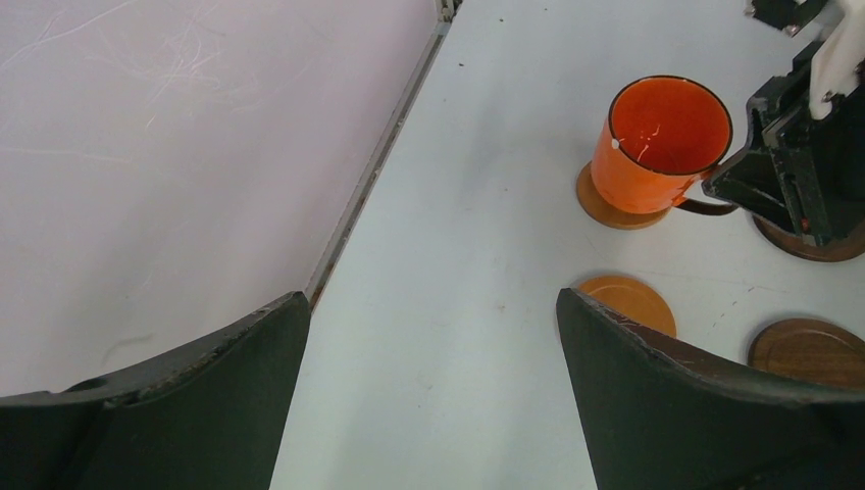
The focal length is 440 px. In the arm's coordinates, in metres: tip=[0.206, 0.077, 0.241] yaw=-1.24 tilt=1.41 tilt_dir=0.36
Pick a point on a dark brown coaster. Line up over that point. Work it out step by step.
Dark brown coaster: at (806, 349)
Where the gripper would land: (492, 417)
Gap right in the picture ≈ 0.239 m
Gap up in the picture ≈ 0.038 m
Picture right, in the arm's axes = (cos(yaw), sin(yaw)) = (cos(-1.24), sin(-1.24)) = (0.325, -0.946)
Picture up, in the arm's axes = (-sin(yaw), cos(yaw)) = (0.946, 0.325)
Move = gap right · picture right + gap up · picture up = 0.239 · (0.325, -0.946) + 0.038 · (0.946, 0.325) = (0.114, -0.214) m
New position = tip + move = (0.206, 0.077) + (0.114, -0.214) = (0.320, -0.137) m
Distance to move = √(0.114² + (-0.214)²) = 0.242 m
Lined up before moving (within 0.02 m)? 0.242 ≥ 0.02, so no
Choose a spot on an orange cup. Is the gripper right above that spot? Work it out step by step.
Orange cup: at (665, 140)
Where the gripper would land: (492, 417)
Gap right in the picture ≈ 0.168 m
Gap up in the picture ≈ 0.205 m
Picture right, in the arm's axes = (cos(yaw), sin(yaw)) = (cos(-1.24), sin(-1.24)) = (0.325, -0.946)
Picture up, in the arm's axes = (-sin(yaw), cos(yaw)) = (0.946, 0.325)
Move = gap right · picture right + gap up · picture up = 0.168 · (0.325, -0.946) + 0.205 · (0.946, 0.325) = (0.249, -0.092) m
New position = tip + move = (0.206, 0.077) + (0.249, -0.092) = (0.455, -0.015) m
Distance to move = √(0.249² + (-0.092)²) = 0.265 m
Lined up (within 0.02 m)? 0.265 ≥ 0.02, so no
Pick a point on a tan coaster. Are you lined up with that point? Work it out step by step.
Tan coaster: at (622, 293)
Where the gripper would land: (492, 417)
Gap right in the picture ≈ 0.118 m
Gap up in the picture ≈ 0.094 m
Picture right, in the arm's axes = (cos(yaw), sin(yaw)) = (cos(-1.24), sin(-1.24)) = (0.325, -0.946)
Picture up, in the arm's axes = (-sin(yaw), cos(yaw)) = (0.946, 0.325)
Move = gap right · picture right + gap up · picture up = 0.118 · (0.325, -0.946) + 0.094 · (0.946, 0.325) = (0.127, -0.081) m
New position = tip + move = (0.206, 0.077) + (0.127, -0.081) = (0.333, -0.004) m
Distance to move = √(0.127² + (-0.081)²) = 0.151 m
Lined up (within 0.02 m)? 0.151 ≥ 0.02, so no
